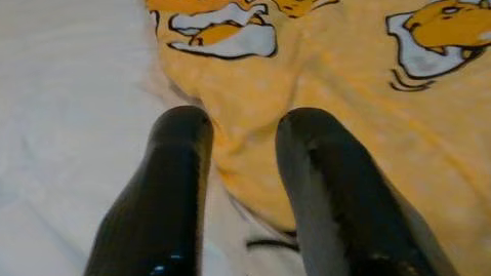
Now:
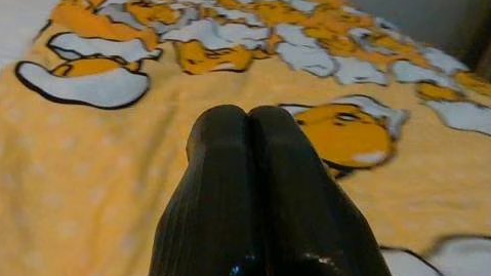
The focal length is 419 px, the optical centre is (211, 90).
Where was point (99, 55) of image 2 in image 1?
[214, 24]
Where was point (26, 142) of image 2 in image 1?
[228, 96]
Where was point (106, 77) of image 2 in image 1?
[242, 34]
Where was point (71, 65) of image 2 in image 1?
[199, 38]
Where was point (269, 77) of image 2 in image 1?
[361, 0]
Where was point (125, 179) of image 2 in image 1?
[321, 99]
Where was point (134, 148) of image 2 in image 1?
[309, 77]
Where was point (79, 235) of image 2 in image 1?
hidden
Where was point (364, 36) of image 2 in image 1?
out of view
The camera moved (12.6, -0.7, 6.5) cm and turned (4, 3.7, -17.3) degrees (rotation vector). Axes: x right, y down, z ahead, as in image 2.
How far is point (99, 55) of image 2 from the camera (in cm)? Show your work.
Same point in image 1: (214, 24)
Lens distortion: small
Corrected for the turn = (214, 24) rotated by (-4, -3.7, 17.3) degrees = (202, 53)
Parallax in x = 202 - 99 = 103 px
Pixels from centre = 202 - 211 = -9 px
Depth = (focal length × move right - pixels from centre × move ahead) / parallax = (419 × 12.6 - (-9) × 6.5) / 103 = (5279.4 - (-58.5)) / 103 = 5337.9 / 103 = 51.8 cm
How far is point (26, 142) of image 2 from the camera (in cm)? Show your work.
Same point in image 1: (228, 96)
Lens distortion: small
Corrected for the turn = (228, 96) rotated by (-4, -3.7, 17.3) degrees = (194, 126)
Parallax in x = 194 - 26 = 168 px
Pixels from centre = 194 - 211 = -17 px
Depth = (focal length × move right - pixels from centre × move ahead) / parallax = (419 × 12.6 - (-17) × 6.5) / 168 = (5279.4 - (-110.5)) / 168 = 5389.9 / 168 = 32.1 cm
